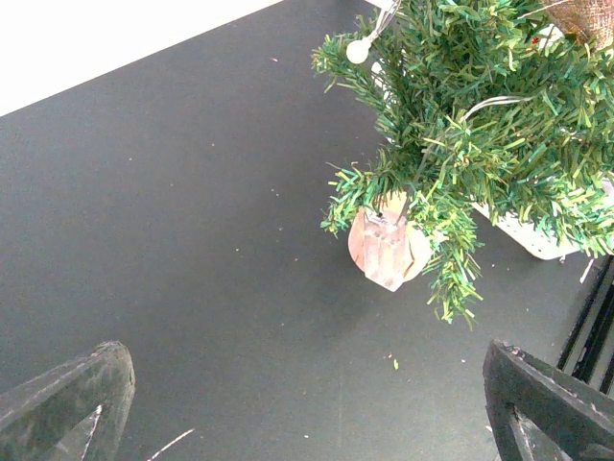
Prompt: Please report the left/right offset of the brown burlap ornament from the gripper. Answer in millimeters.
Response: right: 121 millimeters

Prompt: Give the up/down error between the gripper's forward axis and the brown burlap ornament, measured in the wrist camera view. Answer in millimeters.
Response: up: 85 millimeters

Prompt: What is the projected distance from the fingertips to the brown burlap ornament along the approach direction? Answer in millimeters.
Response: about 118 millimeters

